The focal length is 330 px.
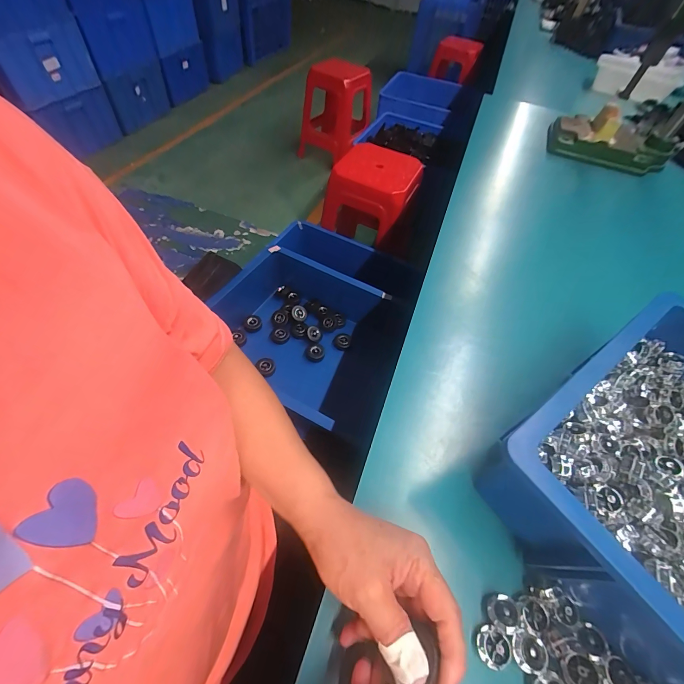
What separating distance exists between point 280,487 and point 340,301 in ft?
1.59

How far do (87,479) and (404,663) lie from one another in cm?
20.6

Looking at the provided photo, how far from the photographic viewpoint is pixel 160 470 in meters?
0.18

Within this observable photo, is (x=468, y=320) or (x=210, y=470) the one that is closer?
(x=210, y=470)

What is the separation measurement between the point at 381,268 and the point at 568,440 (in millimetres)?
923

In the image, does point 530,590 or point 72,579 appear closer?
point 72,579

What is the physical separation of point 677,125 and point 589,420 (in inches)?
33.21

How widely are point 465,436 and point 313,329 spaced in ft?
1.34

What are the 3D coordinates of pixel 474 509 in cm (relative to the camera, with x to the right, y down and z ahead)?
(12.7, 16.1, 31.5)

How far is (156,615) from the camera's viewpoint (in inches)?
7.55

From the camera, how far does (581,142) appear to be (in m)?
0.81

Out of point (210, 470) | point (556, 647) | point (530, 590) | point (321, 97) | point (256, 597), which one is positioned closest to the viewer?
point (210, 470)

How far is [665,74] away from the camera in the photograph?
4.798ft

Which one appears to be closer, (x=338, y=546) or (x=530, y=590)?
(x=338, y=546)

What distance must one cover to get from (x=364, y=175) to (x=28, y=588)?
1175 mm

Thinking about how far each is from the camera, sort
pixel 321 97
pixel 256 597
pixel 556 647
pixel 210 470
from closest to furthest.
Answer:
pixel 210 470 < pixel 556 647 < pixel 256 597 < pixel 321 97

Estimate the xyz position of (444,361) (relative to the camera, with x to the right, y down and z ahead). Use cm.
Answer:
(12.8, 2.4, 41.0)

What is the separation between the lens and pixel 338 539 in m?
0.23

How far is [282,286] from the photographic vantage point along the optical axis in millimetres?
742

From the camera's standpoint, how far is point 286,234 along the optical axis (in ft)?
4.19

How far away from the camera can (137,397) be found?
174 millimetres

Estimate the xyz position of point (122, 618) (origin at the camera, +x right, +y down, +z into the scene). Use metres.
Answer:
(-0.111, 0.140, 0.166)

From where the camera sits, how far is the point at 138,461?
0.17 meters
